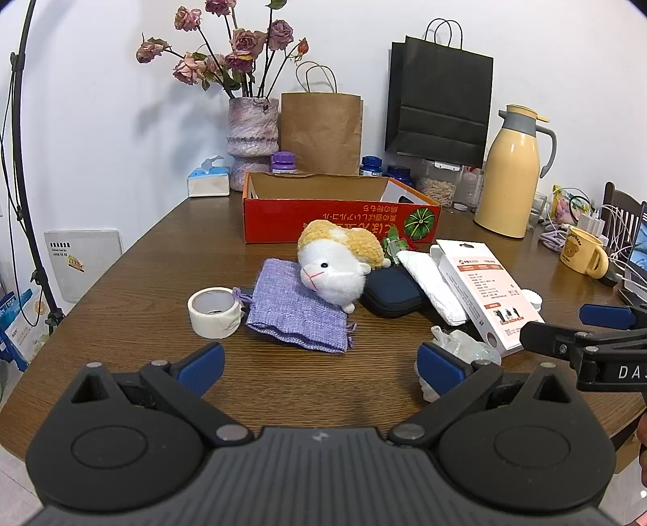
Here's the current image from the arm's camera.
- If someone slid the dark pouch located at (392, 294) over to the red cardboard box located at (279, 205), would it travel up or down in the frame?
- up
- For a robot that picked up the dark pouch located at (392, 294), which way would it carry it to reach the yellow mug, left or right in the frame?
- right
- In terms of the image's left and right, which way does the yellow mug go to reach the red cardboard box located at (279, 205)?
- left
